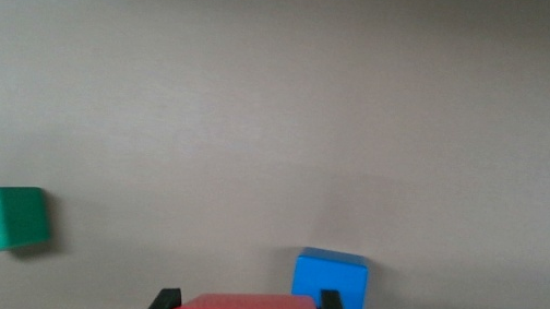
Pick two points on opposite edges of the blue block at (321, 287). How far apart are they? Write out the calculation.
Physical size: about 4.8 cm
Edge pixels: (292, 282), (364, 295)
Apparent size = sqrt((364 - 292)^2 + (295 - 282)^2) = 73 px
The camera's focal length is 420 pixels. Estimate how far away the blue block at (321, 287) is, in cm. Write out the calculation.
Depth = focal length * physical size / apparent size = 420 * 4.8 / 73 = 27.6 cm
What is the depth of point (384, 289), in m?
0.325
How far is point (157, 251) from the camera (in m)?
0.359
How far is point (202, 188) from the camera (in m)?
0.356
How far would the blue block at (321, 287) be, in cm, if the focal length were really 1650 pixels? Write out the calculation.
Depth = focal length * physical size / apparent size = 1650 * 4.8 / 73 = 108.5 cm
